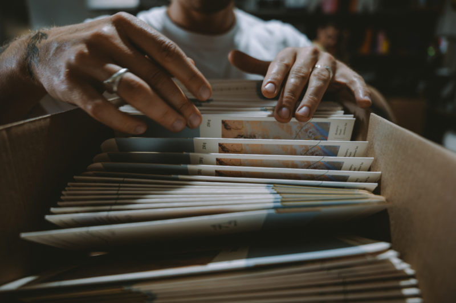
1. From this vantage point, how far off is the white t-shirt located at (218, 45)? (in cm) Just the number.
41.6
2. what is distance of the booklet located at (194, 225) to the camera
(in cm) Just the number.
14.1
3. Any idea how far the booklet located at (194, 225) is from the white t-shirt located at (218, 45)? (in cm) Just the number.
33.9
